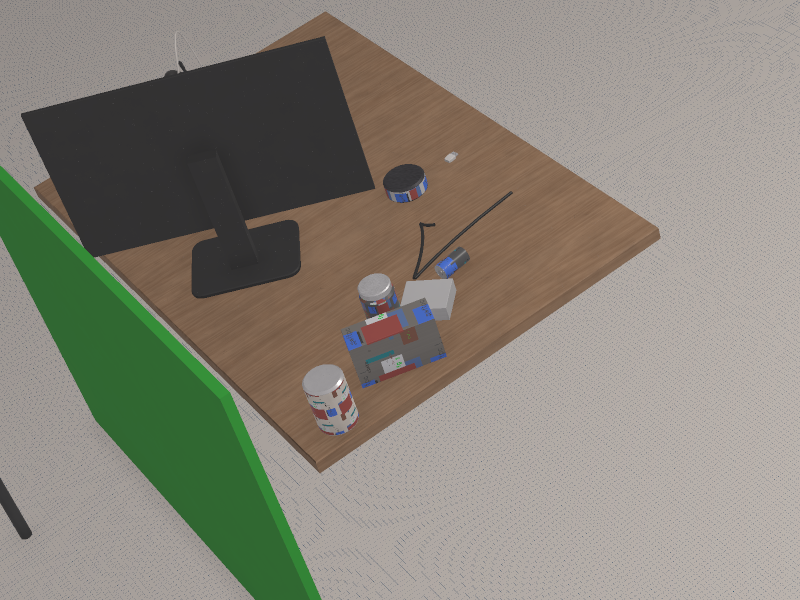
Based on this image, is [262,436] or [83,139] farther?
[262,436]

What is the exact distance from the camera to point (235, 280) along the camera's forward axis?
12.020ft

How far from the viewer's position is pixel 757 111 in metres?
4.71

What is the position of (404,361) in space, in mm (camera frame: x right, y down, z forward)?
(8, 109, 3354)

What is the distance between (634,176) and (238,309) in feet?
4.59

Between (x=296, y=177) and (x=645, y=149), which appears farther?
(x=645, y=149)

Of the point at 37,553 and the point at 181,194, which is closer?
the point at 181,194

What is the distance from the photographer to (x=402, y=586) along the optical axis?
388.2cm

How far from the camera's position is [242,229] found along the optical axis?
3626 millimetres

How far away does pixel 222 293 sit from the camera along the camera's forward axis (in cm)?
365.6

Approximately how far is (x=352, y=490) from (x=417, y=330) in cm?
88.4

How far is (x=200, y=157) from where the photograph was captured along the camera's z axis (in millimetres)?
3519

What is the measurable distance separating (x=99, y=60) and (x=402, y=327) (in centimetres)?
262.7

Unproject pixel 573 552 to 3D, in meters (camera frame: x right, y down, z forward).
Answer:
(0.351, 0.511, 3.835)

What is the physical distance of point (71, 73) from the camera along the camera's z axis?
5645mm

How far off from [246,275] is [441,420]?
733mm

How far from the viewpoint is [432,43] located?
5.29 metres
